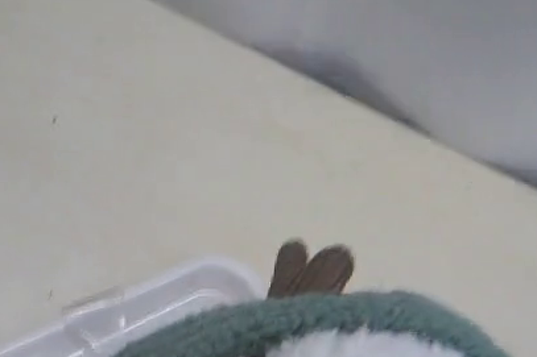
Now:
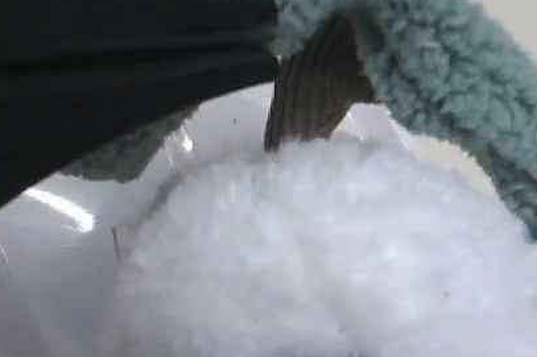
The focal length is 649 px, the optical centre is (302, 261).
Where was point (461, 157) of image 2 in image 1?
out of view
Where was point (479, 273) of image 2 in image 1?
out of view
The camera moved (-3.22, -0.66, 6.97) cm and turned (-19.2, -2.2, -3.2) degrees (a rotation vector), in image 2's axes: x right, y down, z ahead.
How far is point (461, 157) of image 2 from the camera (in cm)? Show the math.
Match in image 1: out of view, so can't triangulate
Depth ~ 30.3 cm
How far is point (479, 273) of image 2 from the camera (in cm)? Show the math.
Match in image 1: out of view, so can't triangulate
Depth ~ 12.0 cm
